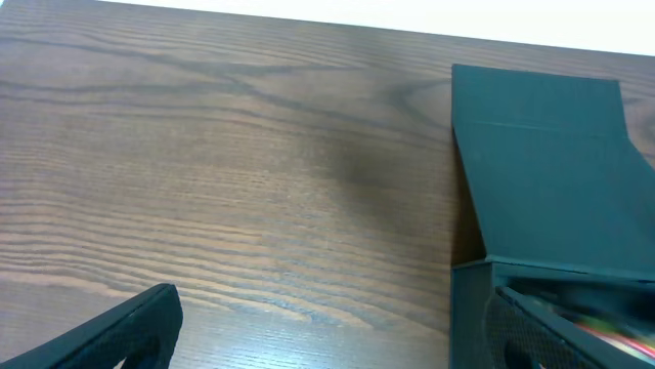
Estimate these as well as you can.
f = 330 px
Along the tool's pointing axis, how far past the tip is the box at (560, 175)?
about 226mm
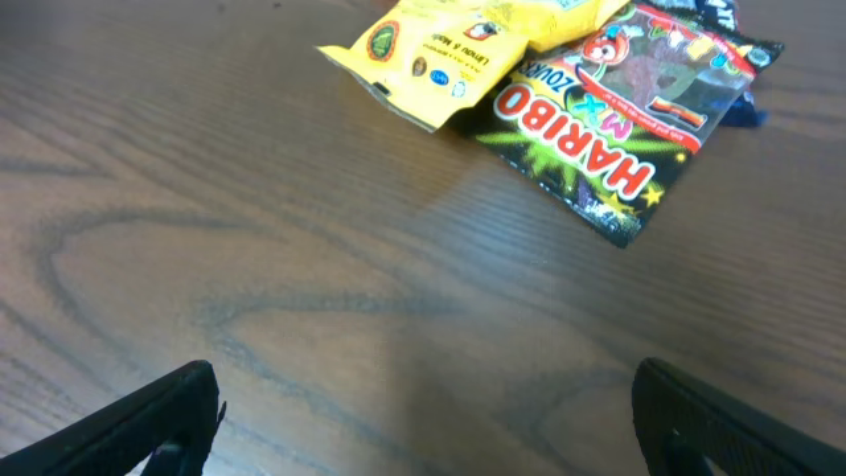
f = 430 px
Along the tool's pointing axis, how far past the tip is the packet at (610, 106)?
about 173mm
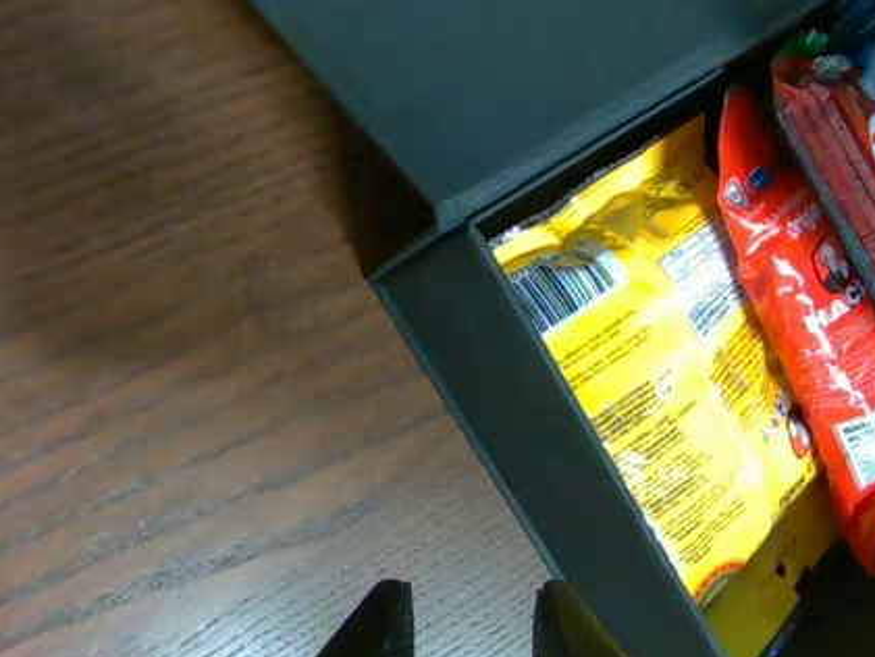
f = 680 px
Along the tool's pointing axis, how far past the tip is the barcode at (558, 290)?
about 107mm
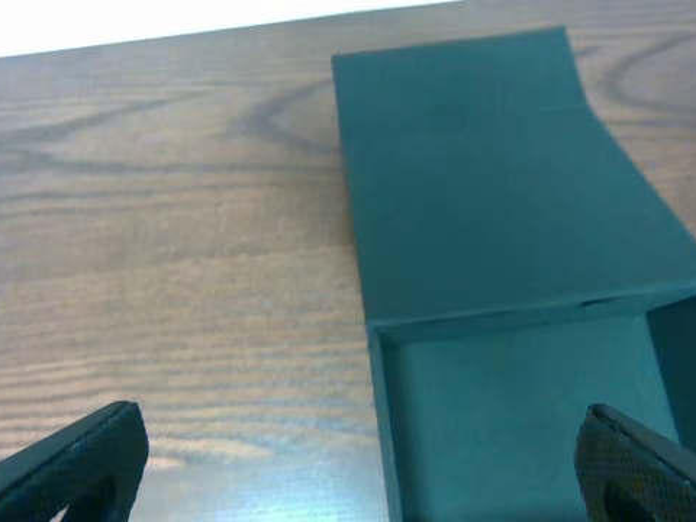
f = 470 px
Along the tool's pointing axis, how far past the tip is the box at (543, 280)?
about 163mm
